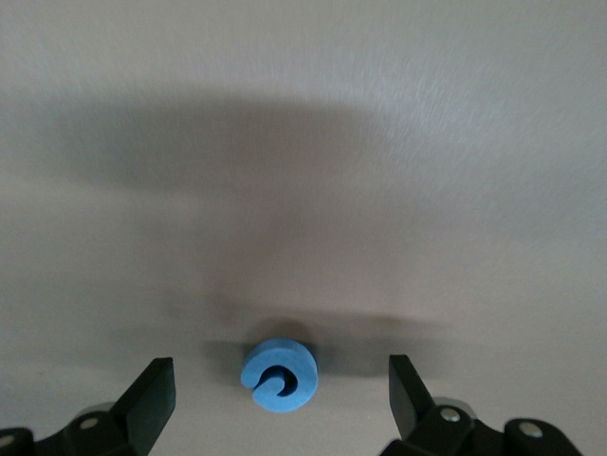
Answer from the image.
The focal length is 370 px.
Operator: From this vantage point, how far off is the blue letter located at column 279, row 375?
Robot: 15.5 cm.
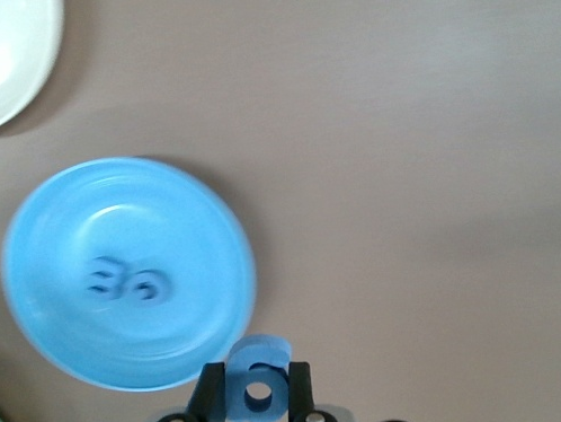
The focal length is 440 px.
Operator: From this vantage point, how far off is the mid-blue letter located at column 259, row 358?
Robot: 14.4 cm.
